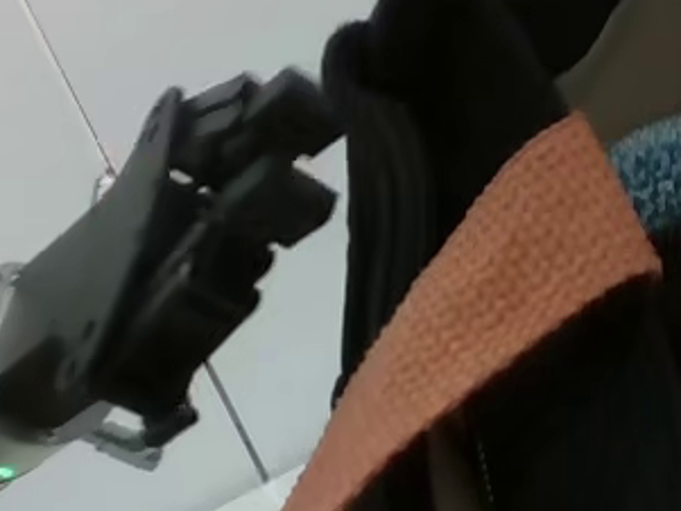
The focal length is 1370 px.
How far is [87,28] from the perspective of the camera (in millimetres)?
805

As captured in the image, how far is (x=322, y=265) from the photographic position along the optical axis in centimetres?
85.6

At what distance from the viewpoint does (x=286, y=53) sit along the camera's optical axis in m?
0.833

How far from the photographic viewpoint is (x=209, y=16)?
0.820 m

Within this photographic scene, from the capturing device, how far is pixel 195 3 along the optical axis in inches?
32.16

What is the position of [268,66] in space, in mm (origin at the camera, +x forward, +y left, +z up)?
(832, 42, 112)

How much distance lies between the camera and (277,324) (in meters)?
0.854

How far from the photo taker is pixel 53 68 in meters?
0.805

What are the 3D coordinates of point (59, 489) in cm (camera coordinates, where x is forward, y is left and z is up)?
(83.6, 16.9, -14.2)

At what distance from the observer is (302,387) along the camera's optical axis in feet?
2.832

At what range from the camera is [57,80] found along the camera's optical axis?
80.6 centimetres

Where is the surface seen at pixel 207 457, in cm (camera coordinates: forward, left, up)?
(85.5, 8.3, -12.6)
